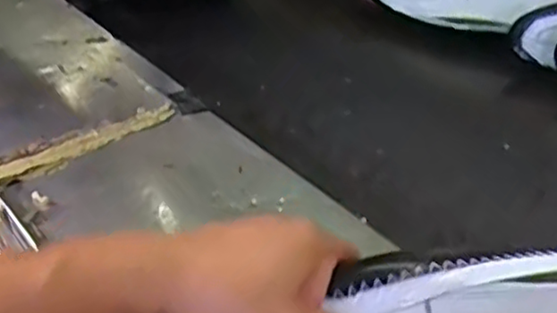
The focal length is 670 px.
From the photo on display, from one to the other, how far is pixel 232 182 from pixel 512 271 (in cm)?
29.2

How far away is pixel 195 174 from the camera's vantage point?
59.5 cm

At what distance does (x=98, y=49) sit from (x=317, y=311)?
0.564 meters

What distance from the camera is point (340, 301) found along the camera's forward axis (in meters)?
0.339

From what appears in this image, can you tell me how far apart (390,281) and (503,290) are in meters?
0.059

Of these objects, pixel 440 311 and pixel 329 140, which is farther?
pixel 329 140

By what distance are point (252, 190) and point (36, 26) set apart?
505mm

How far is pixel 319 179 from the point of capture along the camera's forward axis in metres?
0.621

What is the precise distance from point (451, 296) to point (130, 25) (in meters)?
0.735

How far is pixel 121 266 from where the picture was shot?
11.85 inches

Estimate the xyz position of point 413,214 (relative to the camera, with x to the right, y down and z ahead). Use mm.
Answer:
(122, 53, 620)

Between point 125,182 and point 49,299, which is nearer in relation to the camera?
point 49,299

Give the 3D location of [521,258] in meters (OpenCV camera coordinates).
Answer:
(0.125, 0.053, 0.357)

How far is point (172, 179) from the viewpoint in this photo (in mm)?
593

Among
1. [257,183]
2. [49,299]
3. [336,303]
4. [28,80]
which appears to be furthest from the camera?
[28,80]

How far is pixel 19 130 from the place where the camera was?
0.662m

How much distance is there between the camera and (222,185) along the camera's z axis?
1.939 feet

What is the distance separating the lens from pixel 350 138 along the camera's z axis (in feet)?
2.348

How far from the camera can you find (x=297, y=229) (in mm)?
341

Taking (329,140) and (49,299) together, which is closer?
(49,299)

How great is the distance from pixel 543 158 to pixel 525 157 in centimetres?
1.7

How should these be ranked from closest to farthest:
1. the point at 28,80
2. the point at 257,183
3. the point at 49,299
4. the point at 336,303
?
the point at 49,299 < the point at 336,303 < the point at 257,183 < the point at 28,80

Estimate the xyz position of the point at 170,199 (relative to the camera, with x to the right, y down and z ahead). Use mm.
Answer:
(-94, 38, 580)
